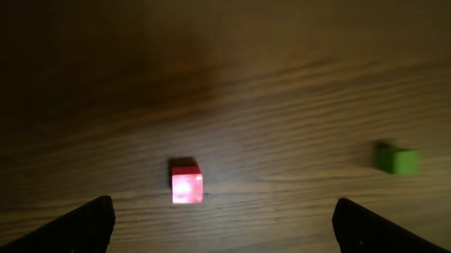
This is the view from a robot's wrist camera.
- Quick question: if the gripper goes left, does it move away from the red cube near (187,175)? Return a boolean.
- false
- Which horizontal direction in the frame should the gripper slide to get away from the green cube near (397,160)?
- left
